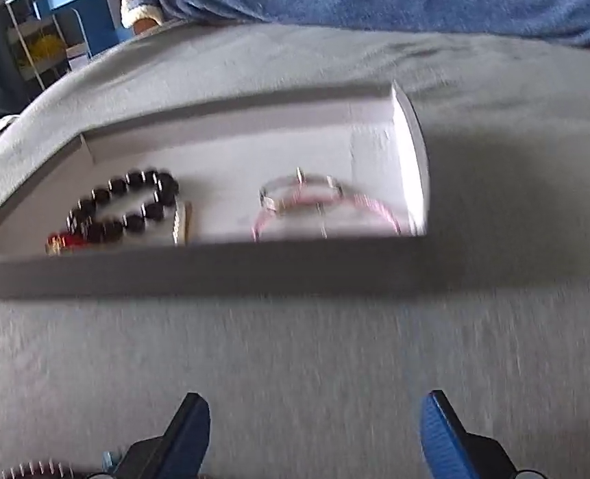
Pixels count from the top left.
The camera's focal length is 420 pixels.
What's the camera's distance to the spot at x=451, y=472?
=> approximately 0.080 meters
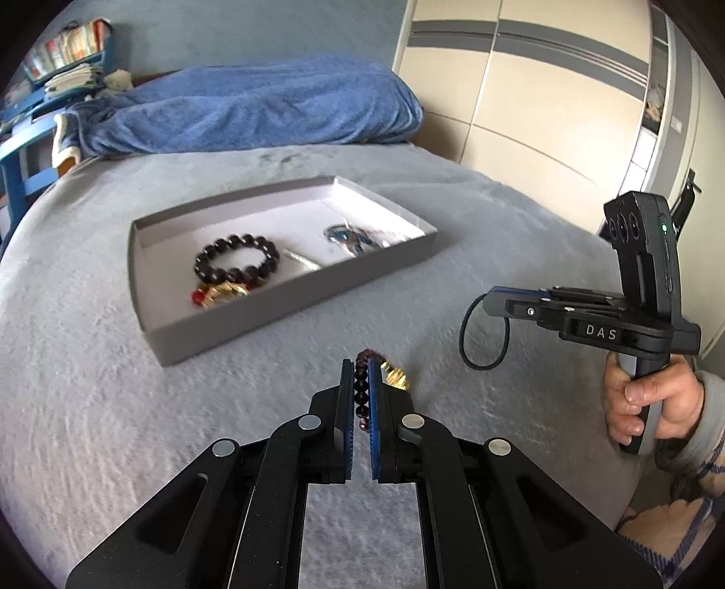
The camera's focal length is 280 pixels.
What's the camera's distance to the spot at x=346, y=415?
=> approximately 0.080 meters
